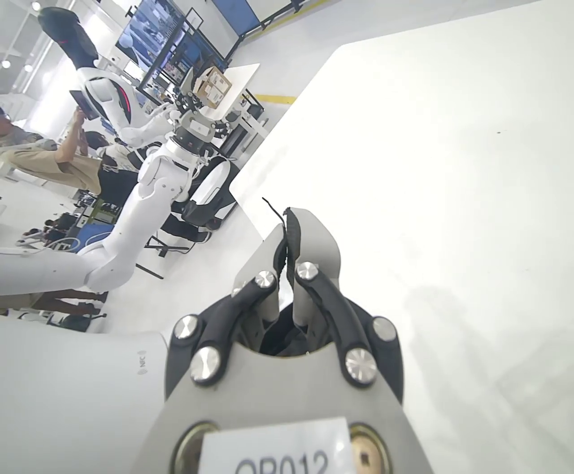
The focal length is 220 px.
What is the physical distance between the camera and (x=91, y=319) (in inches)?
150.99

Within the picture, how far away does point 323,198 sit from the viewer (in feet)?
1.359

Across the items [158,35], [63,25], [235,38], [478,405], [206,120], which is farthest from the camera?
[235,38]

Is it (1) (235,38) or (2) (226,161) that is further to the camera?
(1) (235,38)

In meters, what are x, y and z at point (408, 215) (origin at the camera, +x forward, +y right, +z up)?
(0.300, 0.175, 0.017)

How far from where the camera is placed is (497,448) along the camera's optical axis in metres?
0.171

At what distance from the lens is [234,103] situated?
4.630 ft

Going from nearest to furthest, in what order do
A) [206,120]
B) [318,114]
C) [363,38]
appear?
1. [206,120]
2. [318,114]
3. [363,38]

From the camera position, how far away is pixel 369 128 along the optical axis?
1.356 feet

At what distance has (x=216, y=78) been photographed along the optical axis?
1488 mm

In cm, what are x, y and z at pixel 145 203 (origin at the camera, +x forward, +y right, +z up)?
(46.5, -34.0, 5.5)

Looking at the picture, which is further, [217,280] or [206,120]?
[217,280]

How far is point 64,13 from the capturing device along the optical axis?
43.22 inches

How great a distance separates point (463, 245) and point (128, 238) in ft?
2.206

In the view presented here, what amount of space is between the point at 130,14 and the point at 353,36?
424.1cm

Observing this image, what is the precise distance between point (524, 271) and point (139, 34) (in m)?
5.566

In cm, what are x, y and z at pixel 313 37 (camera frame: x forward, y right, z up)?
(223.3, 25.1, 210.0)

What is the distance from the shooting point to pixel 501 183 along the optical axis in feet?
0.810

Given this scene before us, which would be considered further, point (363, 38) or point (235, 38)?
point (235, 38)

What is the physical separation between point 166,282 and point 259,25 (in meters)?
4.510

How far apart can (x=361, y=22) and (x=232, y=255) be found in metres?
2.324

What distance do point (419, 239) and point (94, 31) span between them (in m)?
6.213

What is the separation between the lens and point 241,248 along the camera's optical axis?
1738 millimetres
